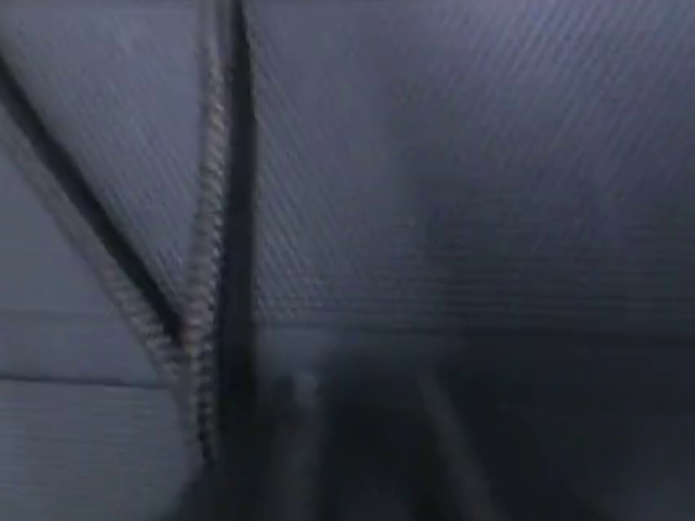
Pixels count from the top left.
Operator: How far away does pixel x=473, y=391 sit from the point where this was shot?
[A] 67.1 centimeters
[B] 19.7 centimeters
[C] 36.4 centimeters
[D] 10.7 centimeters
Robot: D
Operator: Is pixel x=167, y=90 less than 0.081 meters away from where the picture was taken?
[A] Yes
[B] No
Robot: B
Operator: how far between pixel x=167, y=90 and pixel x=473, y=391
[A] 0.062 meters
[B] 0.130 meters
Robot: A
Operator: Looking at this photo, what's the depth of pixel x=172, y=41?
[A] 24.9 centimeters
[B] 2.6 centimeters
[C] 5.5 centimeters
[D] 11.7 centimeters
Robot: D
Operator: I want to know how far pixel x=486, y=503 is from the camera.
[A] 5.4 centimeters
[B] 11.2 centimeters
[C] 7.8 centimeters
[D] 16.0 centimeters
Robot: C
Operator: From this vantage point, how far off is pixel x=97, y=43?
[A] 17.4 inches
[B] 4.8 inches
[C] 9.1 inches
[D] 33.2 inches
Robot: B
